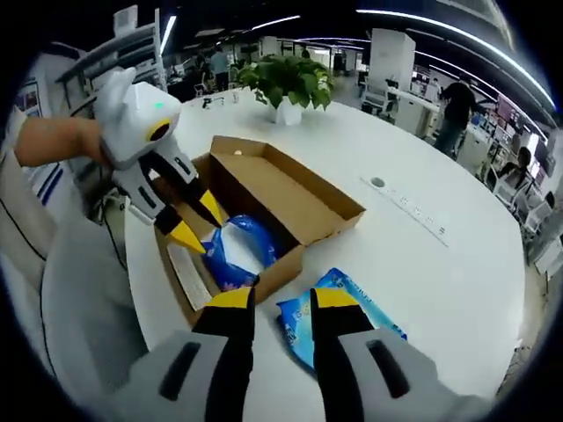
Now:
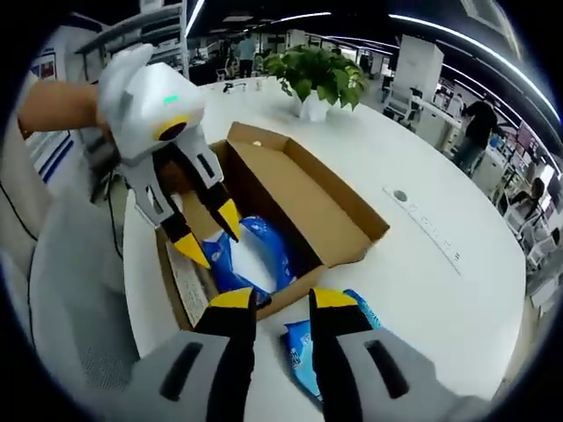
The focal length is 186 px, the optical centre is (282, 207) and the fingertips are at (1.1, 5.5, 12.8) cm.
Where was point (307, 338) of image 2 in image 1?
[299, 314]
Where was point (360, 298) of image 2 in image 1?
[343, 274]
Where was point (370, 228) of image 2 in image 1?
[347, 212]
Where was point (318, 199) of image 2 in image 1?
[297, 194]
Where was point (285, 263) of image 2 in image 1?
[272, 251]
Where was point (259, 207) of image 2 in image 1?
[245, 206]
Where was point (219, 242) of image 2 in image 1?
[213, 240]
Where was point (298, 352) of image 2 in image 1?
[292, 328]
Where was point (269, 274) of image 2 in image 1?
[258, 260]
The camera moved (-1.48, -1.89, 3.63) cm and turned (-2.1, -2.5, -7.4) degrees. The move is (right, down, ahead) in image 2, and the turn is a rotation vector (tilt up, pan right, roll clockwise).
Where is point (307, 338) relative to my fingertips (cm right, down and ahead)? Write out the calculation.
Match in image 1: (299, 314)
Lens distortion: too large to triangulate
Depth by eye: about 16.3 cm
Right of the camera: about 2.7 cm
Down from the camera: about 14.1 cm
Offset = (right, down, depth) - fingertips = (2.7, 14.1, 16.3) - (1.1, 5.5, 12.8) = (1.6, 8.6, 3.5) cm
Is that point where the fingertips would close? no
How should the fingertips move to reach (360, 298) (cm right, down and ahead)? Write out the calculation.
Match in image 1: (343, 274)
Lens distortion: too large to triangulate
Depth by eye: about 19.1 cm
Right of the camera: about 9.4 cm
Down from the camera: about 11.0 cm
Offset = (right, down, depth) - fingertips = (9.4, 11.0, 19.1) - (1.1, 5.5, 12.8) = (8.3, 5.5, 6.3) cm
Is that point where the fingertips would close? no
